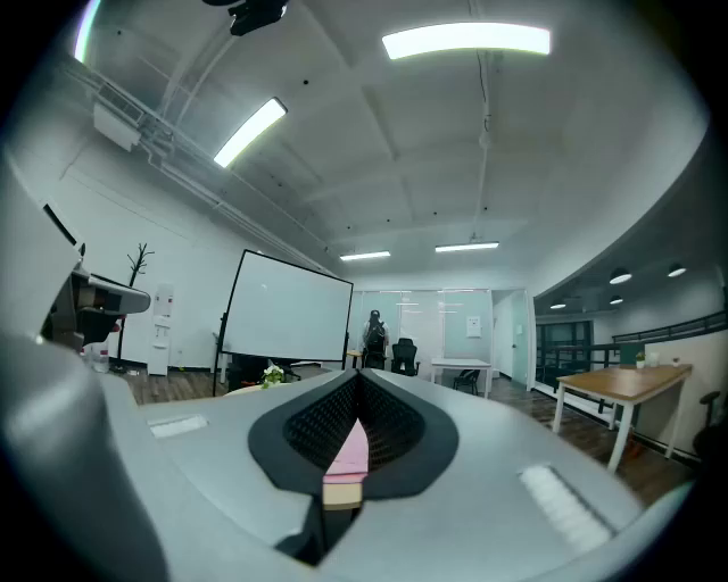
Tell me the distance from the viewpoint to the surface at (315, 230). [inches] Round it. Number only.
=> 171
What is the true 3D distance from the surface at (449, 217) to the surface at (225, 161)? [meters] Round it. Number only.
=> 3.95
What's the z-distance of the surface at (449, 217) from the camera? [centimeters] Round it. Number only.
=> 329
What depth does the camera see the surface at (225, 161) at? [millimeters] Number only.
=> 1459
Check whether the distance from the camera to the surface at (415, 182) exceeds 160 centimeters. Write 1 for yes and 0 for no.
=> 1
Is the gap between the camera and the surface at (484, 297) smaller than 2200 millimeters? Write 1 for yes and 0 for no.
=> 0
